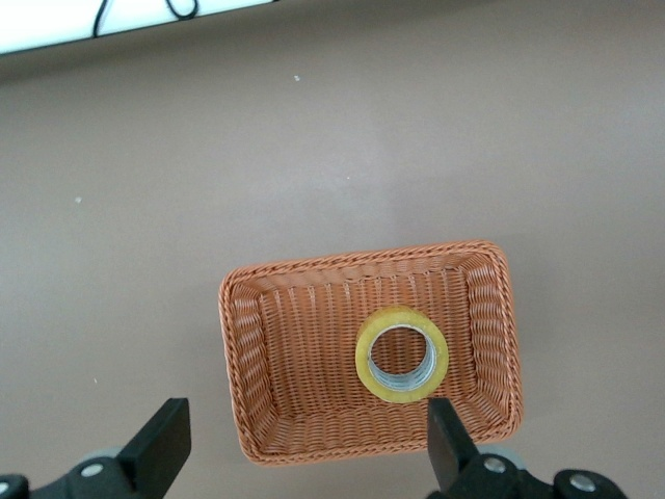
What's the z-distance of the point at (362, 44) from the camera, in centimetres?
52.2 centimetres.
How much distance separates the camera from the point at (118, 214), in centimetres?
53.0 centimetres.
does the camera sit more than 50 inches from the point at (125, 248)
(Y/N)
N.
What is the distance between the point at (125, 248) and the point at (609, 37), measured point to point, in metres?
0.691 metres.
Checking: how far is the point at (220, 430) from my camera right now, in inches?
21.2 inches.
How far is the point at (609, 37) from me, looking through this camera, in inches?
20.5 inches.
